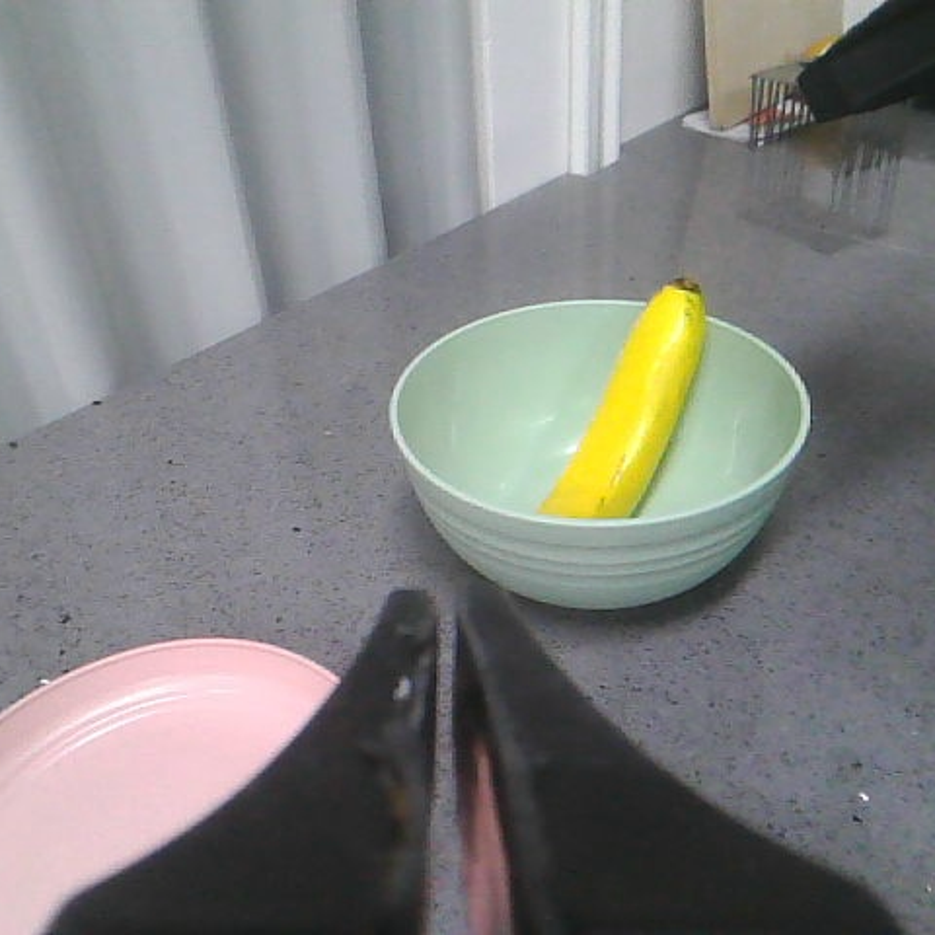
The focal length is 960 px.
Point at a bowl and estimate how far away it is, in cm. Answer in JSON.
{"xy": [495, 404], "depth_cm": 53.6}
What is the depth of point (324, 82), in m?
0.730
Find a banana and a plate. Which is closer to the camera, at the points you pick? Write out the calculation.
Banana: at (612, 468), depth ~ 47.3 cm
Plate: at (121, 750), depth ~ 41.9 cm
Comparison: 41.9 < 47.3
Answer: plate
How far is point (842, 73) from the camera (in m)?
0.366
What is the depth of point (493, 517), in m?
0.396
